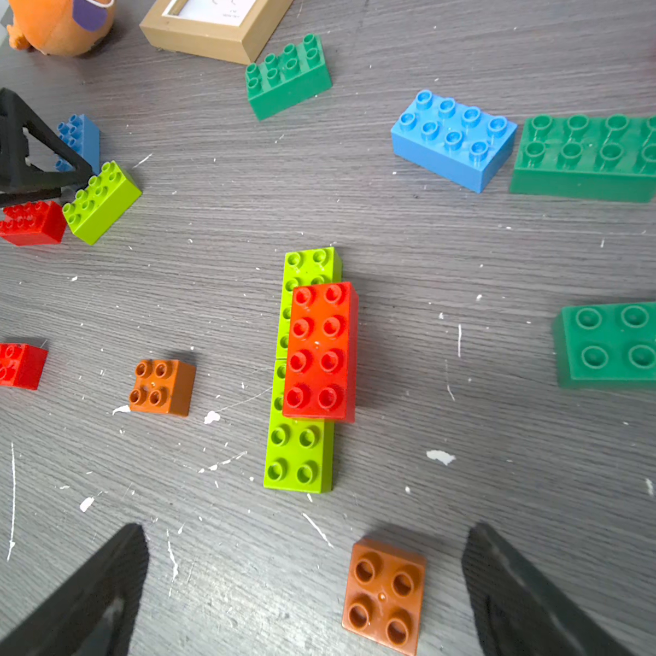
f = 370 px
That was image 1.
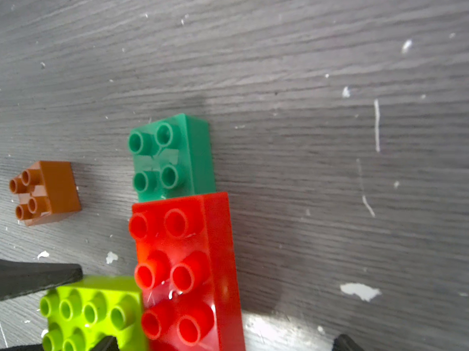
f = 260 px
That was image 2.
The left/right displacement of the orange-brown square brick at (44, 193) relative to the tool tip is 11 cm to the left.
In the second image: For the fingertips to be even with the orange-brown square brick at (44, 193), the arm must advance 8 cm.
